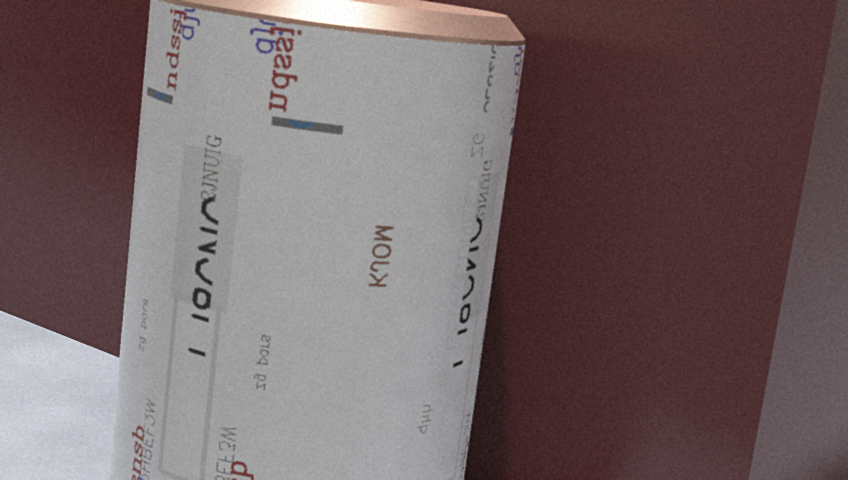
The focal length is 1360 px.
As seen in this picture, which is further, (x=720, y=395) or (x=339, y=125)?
(x=720, y=395)

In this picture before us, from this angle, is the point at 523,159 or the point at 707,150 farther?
the point at 523,159

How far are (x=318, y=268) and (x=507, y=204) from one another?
0.070 metres

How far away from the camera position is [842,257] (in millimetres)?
289

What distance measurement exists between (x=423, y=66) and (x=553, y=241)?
68 millimetres

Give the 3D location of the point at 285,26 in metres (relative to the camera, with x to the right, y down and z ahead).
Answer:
(-0.024, -0.037, 0.235)

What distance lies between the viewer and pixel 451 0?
0.999 ft

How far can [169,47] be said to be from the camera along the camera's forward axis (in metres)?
0.249

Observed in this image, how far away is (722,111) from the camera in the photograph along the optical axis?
269 mm

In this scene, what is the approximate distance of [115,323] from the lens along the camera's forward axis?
381 mm

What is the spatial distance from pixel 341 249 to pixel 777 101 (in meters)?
0.090

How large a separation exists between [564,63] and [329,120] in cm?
7.1

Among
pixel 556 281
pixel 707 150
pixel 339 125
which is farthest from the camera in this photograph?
pixel 556 281

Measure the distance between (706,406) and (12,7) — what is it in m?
0.236

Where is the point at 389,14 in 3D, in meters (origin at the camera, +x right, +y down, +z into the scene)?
(-0.006, -0.039, 0.238)

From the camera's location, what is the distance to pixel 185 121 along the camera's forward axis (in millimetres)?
247

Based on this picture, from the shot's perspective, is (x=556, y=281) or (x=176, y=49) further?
(x=556, y=281)

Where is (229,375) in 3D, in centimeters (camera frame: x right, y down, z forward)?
(-3.6, 2.5, 24.9)

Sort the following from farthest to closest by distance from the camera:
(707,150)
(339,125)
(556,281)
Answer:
(556,281) → (707,150) → (339,125)

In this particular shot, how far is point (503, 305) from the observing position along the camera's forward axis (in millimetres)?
303

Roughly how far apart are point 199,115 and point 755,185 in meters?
0.108

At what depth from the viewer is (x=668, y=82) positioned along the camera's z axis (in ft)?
0.903

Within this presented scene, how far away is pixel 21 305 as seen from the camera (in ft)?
1.327
